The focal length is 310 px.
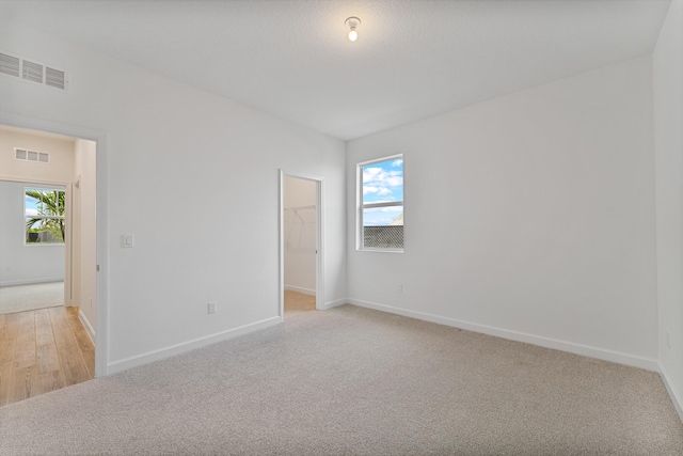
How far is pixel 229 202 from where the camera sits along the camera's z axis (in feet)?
11.8

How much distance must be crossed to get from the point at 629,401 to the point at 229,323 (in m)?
3.61

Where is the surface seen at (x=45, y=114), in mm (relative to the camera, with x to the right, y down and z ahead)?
(-2279, -870, 2365)

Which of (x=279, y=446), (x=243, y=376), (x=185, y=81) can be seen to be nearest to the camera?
(x=279, y=446)

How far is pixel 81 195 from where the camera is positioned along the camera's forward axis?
4.14 m

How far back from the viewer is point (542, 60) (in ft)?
8.99

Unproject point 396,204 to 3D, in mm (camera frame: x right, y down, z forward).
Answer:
(820, -350, 4586)

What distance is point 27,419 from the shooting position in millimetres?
2004

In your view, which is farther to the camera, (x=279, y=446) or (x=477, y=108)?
(x=477, y=108)

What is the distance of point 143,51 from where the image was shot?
103 inches

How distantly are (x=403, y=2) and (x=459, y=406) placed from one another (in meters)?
2.76

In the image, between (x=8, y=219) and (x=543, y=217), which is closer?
(x=543, y=217)

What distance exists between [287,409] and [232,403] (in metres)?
0.42

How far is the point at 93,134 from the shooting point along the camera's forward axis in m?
2.60

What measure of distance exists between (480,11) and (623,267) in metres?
2.53

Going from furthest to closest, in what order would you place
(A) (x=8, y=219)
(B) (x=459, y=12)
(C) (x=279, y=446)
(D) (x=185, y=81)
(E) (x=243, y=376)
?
(A) (x=8, y=219) → (D) (x=185, y=81) → (E) (x=243, y=376) → (B) (x=459, y=12) → (C) (x=279, y=446)

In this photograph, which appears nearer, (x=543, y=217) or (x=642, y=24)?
(x=642, y=24)

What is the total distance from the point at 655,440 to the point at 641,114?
253cm

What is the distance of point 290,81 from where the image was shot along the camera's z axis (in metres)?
3.14

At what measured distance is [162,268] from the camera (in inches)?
119

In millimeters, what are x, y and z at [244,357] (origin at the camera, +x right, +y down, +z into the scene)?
(-941, 1259, 2996)

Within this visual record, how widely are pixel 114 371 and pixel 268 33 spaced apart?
10.1 feet

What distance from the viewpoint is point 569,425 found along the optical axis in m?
1.90
